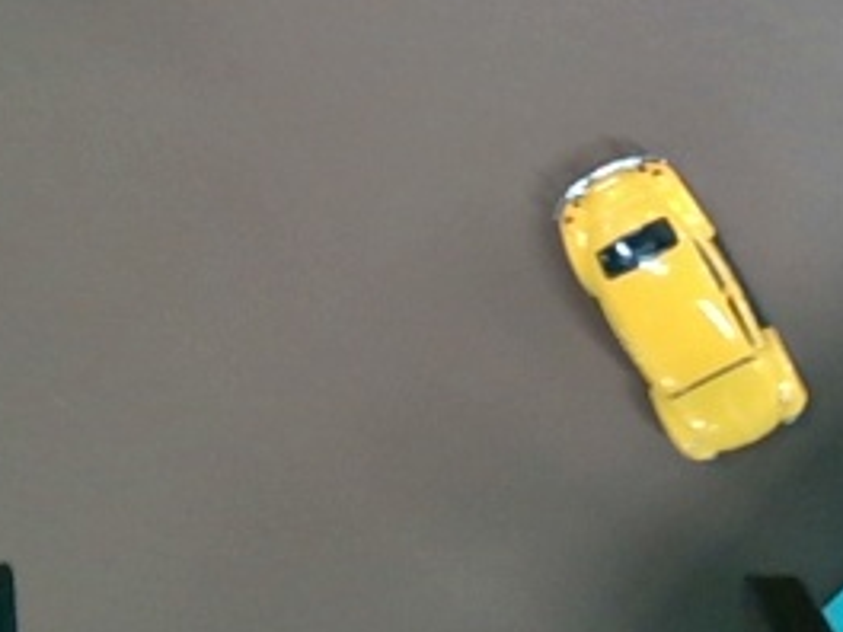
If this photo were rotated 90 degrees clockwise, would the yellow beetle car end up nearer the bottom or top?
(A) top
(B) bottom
(B)
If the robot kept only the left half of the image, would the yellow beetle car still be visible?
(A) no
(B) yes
(A)
